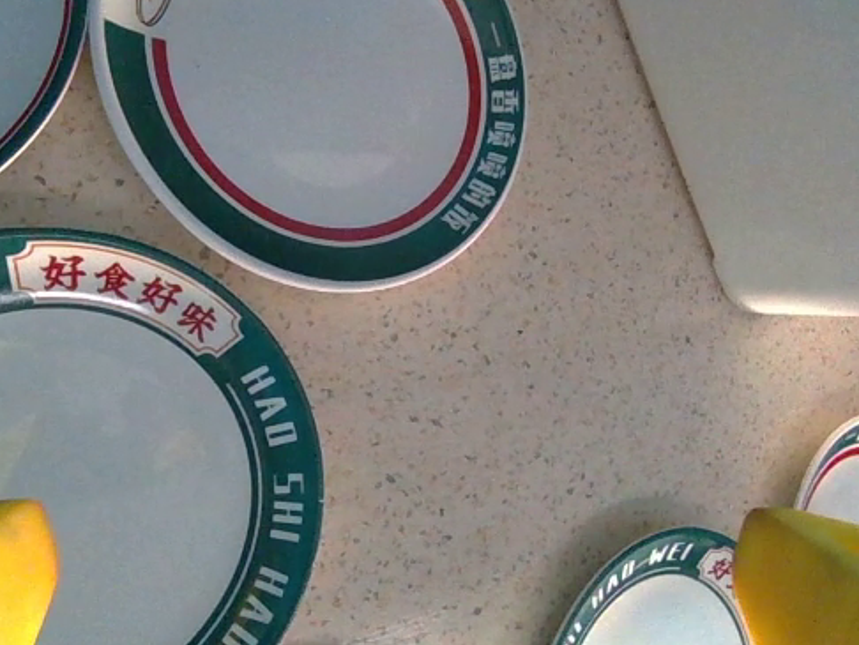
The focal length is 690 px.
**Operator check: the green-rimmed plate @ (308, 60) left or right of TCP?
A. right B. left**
B. left

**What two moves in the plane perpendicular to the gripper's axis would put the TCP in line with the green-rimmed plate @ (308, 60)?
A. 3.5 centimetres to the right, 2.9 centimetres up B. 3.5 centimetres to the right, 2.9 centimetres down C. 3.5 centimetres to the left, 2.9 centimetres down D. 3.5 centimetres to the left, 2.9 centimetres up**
D. 3.5 centimetres to the left, 2.9 centimetres up

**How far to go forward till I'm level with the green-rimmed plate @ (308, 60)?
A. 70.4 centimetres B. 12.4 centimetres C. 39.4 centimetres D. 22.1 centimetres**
D. 22.1 centimetres

